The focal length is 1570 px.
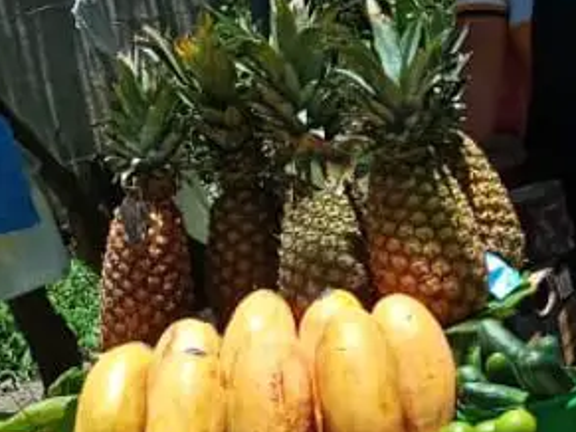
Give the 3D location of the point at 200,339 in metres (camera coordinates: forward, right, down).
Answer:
(2.71, -0.15, 0.21)

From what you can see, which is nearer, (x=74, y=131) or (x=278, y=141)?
(x=278, y=141)

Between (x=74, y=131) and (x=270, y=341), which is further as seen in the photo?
(x=74, y=131)

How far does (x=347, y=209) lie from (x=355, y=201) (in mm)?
39

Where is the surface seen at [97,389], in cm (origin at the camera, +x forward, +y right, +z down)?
(268, -33, 30)

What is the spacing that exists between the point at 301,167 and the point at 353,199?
0.36 feet

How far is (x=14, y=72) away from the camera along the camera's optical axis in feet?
25.4

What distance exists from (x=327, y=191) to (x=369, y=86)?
0.69ft

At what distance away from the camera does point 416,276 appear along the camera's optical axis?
8.91ft

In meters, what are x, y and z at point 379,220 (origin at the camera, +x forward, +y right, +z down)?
(2.75, 0.16, 0.01)

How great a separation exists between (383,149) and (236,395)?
0.51 metres

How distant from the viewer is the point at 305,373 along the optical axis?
2.55m

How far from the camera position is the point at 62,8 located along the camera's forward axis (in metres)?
8.25

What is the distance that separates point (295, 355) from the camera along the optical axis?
2.58 metres

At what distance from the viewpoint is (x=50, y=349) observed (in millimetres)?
4032

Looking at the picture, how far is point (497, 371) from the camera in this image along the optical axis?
8.34 feet

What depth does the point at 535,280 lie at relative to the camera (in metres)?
2.82

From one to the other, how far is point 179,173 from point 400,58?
54 cm

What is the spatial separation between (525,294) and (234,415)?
1.84 ft

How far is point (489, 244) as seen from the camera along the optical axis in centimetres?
280
